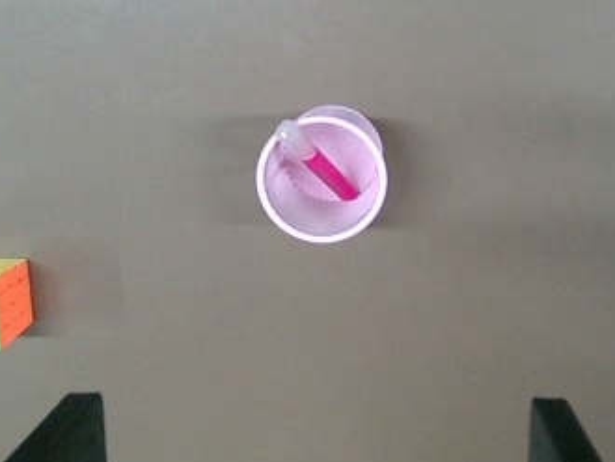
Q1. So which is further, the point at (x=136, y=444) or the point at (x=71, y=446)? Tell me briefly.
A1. The farther one is the point at (x=136, y=444).

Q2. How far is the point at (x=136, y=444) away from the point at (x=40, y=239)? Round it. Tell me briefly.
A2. I get 0.21 m.

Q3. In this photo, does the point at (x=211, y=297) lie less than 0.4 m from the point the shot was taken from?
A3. no

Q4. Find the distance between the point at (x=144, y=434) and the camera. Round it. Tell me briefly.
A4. Looks like 0.68 m.

